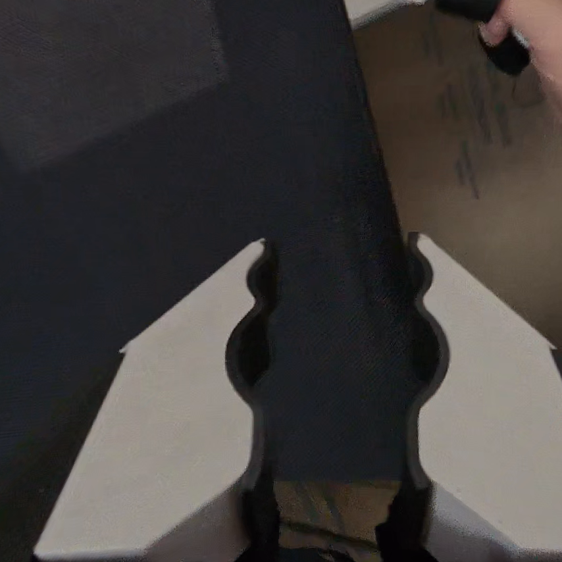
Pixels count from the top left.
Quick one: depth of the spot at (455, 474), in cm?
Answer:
6.9 cm
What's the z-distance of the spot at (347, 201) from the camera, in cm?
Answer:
19.4 cm
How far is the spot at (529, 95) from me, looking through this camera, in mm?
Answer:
495 mm
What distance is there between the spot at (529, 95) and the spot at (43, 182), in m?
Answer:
0.467 m
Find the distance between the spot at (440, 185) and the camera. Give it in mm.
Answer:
599 mm
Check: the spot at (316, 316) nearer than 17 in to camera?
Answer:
yes
